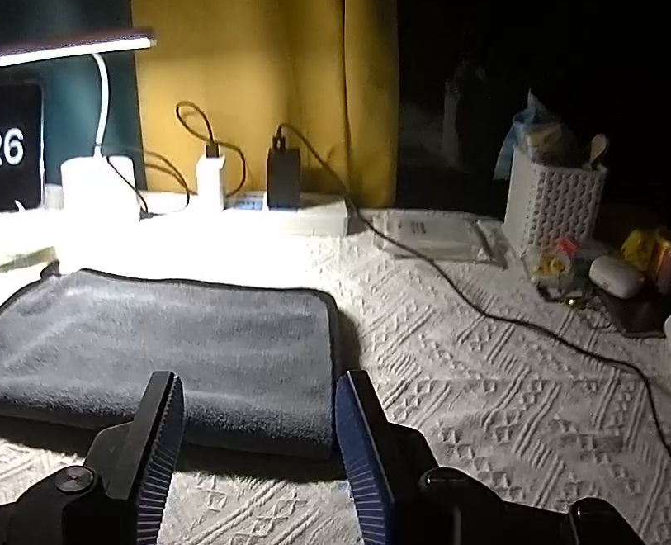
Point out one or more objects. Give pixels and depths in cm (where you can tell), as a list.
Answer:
- cable [583, 351]
- lit desk lamp [98, 187]: 55.1 cm
- power strip [290, 214]: 58.9 cm
- white basket [554, 201]: 53.7 cm

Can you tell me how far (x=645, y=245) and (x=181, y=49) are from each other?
0.610 m

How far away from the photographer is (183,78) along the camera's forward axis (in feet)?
1.856

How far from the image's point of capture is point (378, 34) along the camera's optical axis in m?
0.524

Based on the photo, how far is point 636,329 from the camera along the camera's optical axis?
0.443 meters

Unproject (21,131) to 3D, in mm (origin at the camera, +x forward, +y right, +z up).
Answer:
(549, -401, 182)

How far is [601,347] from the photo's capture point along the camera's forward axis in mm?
428

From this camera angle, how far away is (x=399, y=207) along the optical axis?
67.9 centimetres

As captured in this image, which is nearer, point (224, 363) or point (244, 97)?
point (224, 363)

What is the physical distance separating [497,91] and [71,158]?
562mm

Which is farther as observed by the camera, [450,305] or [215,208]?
[215,208]

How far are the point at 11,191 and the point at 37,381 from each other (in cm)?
35.9

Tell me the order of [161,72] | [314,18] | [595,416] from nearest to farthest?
[595,416], [314,18], [161,72]

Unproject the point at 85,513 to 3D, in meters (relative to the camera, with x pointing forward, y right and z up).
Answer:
(0.067, -0.038, -0.039)

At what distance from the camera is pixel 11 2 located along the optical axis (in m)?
0.499

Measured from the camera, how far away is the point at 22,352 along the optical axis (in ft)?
1.126

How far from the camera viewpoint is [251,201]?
2.007 ft

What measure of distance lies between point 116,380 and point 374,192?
42.5 cm
